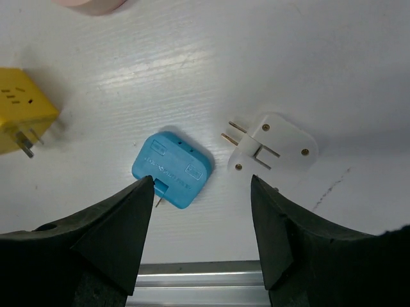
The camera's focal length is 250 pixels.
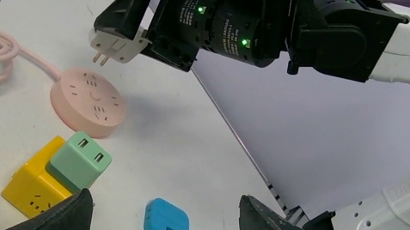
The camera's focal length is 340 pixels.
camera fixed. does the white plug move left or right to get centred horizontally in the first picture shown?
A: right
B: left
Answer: B
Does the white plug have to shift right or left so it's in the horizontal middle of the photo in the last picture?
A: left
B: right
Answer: B
